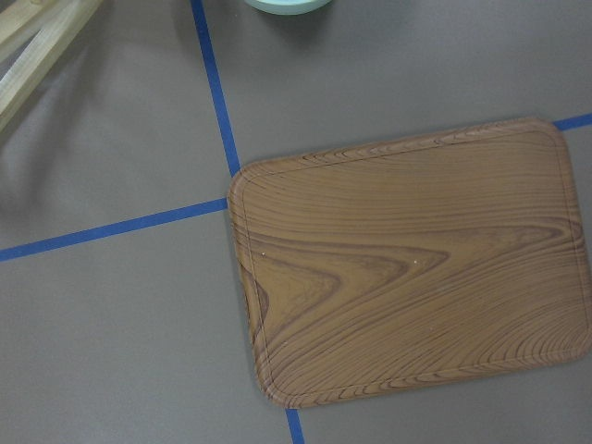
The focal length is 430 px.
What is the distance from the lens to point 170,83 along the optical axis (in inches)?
15.17

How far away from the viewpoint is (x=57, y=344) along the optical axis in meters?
0.375

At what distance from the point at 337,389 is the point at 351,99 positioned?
0.255 meters

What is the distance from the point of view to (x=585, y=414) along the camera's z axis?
1.232ft

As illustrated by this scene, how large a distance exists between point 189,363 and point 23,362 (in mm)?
145

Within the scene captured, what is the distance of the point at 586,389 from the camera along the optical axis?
0.376m

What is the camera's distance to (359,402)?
37.3cm

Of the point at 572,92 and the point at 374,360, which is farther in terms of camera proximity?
the point at 572,92

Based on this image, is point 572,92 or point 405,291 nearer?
point 405,291

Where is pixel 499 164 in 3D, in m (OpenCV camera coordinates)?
(0.174, -0.052, 0.370)

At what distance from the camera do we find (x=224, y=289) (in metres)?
0.378

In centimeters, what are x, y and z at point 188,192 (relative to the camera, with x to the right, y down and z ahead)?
(-9.6, -2.8, 38.2)

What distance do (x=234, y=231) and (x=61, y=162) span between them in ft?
0.548

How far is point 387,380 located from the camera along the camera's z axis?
0.365 m

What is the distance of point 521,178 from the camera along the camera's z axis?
37.0 centimetres

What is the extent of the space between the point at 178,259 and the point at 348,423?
0.675 ft

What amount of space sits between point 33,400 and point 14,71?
0.285 meters

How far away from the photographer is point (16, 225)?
379 millimetres

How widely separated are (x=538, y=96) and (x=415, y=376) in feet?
0.891

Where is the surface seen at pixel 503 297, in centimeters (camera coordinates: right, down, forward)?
(17.5, 6.2, 36.4)
